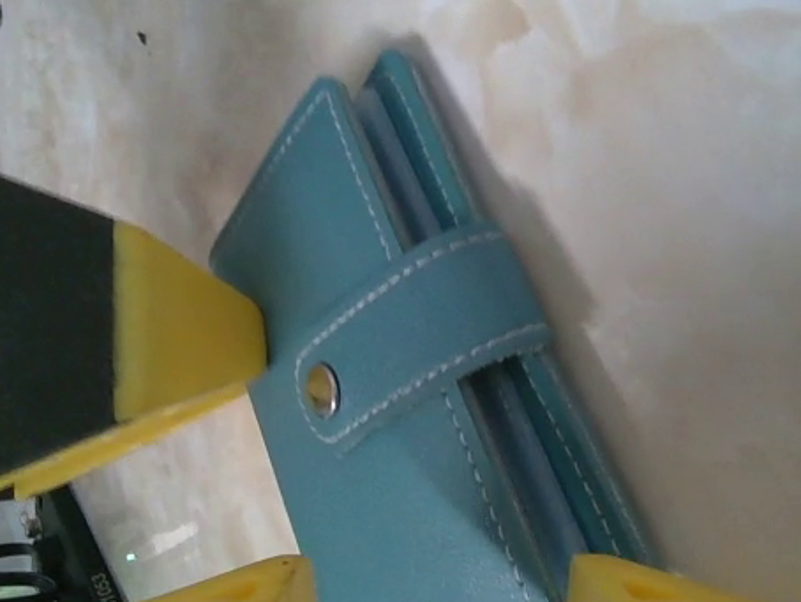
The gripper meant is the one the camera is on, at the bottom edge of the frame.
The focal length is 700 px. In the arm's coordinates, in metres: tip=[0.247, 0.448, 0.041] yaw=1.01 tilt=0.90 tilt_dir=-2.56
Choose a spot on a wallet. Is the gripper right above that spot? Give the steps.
Wallet: at (447, 477)
Where the gripper would land: (516, 555)
Error right in the image ≈ -0.013 m
Error up in the image ≈ 0.008 m
Image right, in the arm's axes = (cos(yaw), sin(yaw)) = (cos(1.01), sin(1.01)) = (0.532, 0.847)
Image up, in the arm's axes = (-sin(yaw), cos(yaw)) = (-0.847, 0.532)
Move = error right · image right + error up · image up = -0.013 · (0.532, 0.847) + 0.008 · (-0.847, 0.532) = (-0.014, -0.007) m
Target = tip + move = (0.247, 0.448) + (-0.014, -0.007) = (0.233, 0.441) m
Distance to move = √((-0.014)² + (-0.007)²) = 0.016 m
Lined up (within 0.02 m)? 0.016 < 0.02, so yes
